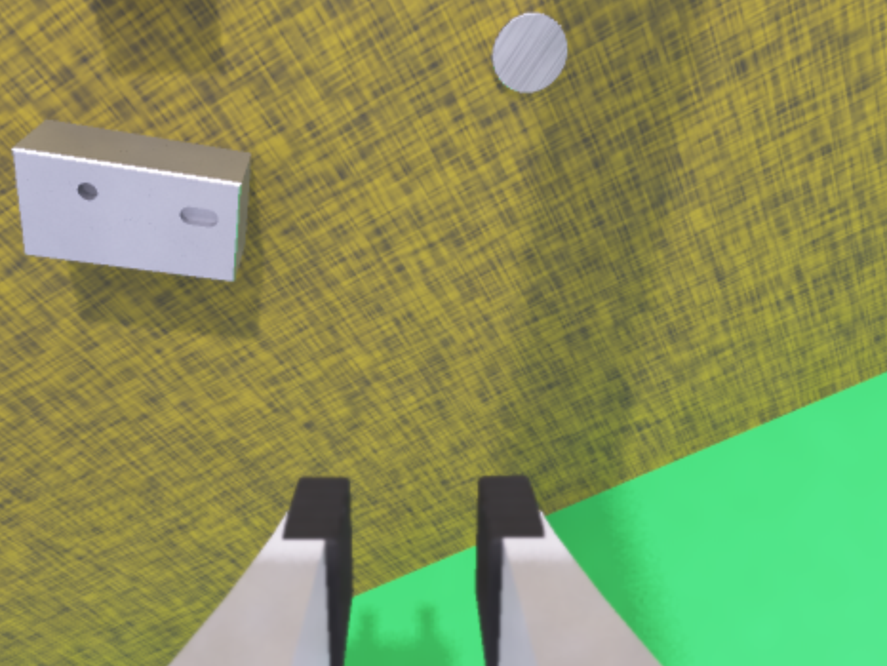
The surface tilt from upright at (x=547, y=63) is 90 degrees.
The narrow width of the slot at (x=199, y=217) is 0.2 inches.
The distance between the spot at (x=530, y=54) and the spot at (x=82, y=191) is 5.5 inches.
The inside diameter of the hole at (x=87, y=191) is 0.2 inches.
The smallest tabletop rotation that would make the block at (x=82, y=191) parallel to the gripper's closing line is 11 degrees.
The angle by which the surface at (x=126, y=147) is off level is 90 degrees.
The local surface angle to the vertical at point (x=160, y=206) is 90 degrees.
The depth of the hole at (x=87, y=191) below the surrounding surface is 0.2 inches.
